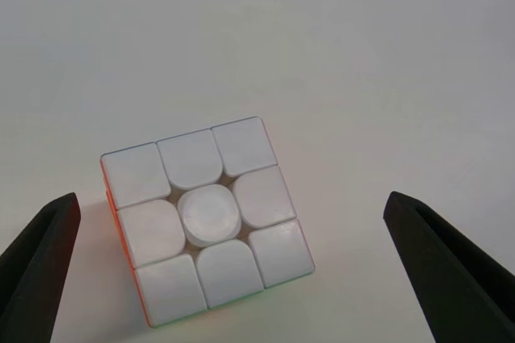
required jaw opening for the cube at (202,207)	2 inches
